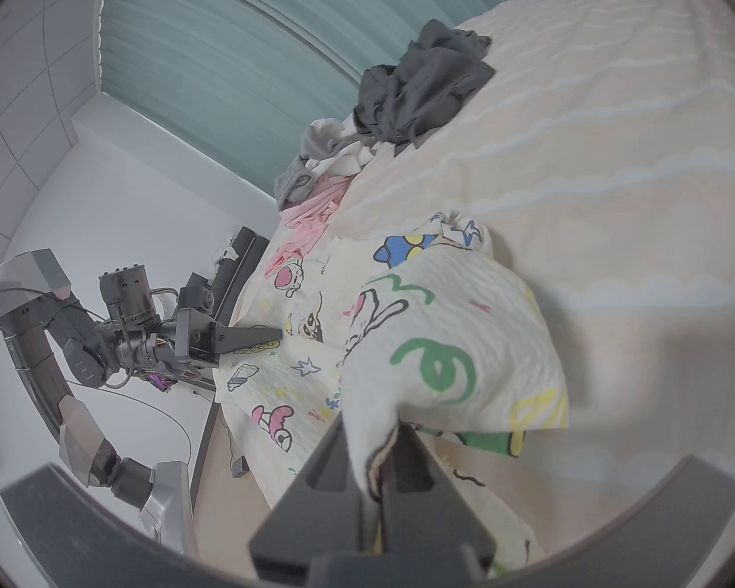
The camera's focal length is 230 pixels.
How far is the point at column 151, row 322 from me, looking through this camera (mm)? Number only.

198

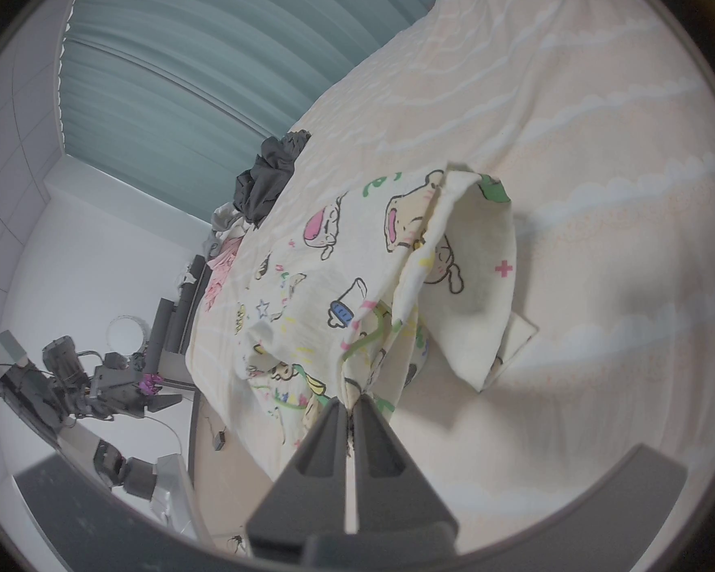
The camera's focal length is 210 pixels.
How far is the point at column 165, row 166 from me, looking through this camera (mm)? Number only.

1411

